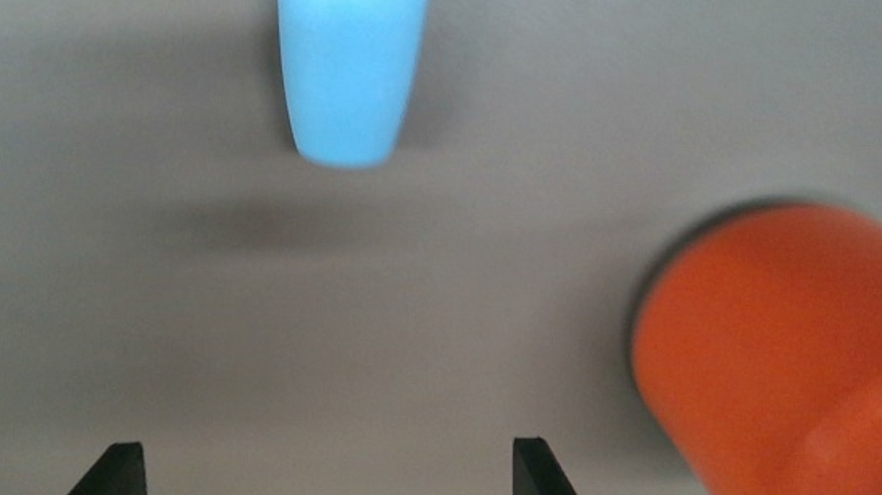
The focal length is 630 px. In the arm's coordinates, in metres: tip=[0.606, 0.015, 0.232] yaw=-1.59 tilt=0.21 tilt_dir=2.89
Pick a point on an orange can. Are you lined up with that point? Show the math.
Orange can: at (757, 332)
Spot straight below the gripper: (368, 199)
Gap right in the image ≈ 0.196 m
Gap up in the image ≈ -0.042 m
Image right, in the arm's axes = (cos(yaw), sin(yaw)) = (cos(-1.59), sin(-1.59)) = (-0.019, -1.000)
Image up, in the arm's axes = (-sin(yaw), cos(yaw)) = (1.000, -0.019)
Move = gap right × image right + gap up × image up = 0.196 × (-0.019, -1.000) + (-0.042) × (1.000, -0.019) = (-0.046, -0.195) m
Goal = tip + move = (0.606, 0.015) + (-0.046, -0.195) = (0.560, -0.180) m
Length of the move = √((-0.046)² + (-0.195)²) = 0.200 m
Lined up (within 0.02 m)? 0.200 ≥ 0.02, so no
